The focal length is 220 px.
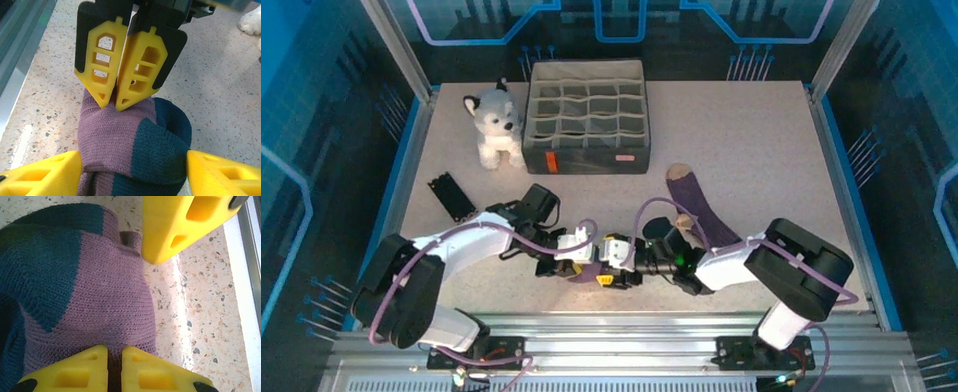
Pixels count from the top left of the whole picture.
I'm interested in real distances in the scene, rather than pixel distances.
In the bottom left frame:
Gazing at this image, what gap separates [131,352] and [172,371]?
0.060 ft

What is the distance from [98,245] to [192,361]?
94mm

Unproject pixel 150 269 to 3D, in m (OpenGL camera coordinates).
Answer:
(0.013, 0.016, -0.139)

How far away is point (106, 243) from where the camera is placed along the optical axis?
8.5 centimetres

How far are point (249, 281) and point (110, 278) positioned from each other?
0.13m

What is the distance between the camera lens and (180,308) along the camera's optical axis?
0.456 ft

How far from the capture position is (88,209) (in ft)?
0.31

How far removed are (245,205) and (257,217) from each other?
0.042ft

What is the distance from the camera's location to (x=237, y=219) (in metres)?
0.17

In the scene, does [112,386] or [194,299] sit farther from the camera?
[194,299]

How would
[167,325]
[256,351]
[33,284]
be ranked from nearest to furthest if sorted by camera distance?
[33,284]
[167,325]
[256,351]

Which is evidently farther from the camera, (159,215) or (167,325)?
(167,325)

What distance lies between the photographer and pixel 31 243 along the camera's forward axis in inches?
2.95

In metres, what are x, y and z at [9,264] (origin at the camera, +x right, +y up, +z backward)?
(-0.042, 0.010, -0.071)

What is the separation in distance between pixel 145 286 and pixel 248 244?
0.12 m

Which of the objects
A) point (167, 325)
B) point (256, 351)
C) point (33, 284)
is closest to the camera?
point (33, 284)

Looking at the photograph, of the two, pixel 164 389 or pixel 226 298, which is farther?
pixel 226 298

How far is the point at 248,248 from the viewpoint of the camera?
0.562 ft

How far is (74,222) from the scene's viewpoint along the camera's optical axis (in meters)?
0.09

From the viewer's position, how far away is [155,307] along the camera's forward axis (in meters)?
0.14

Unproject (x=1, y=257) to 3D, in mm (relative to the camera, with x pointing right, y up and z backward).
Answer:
(-45, 13, -71)

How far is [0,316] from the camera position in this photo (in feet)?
0.34
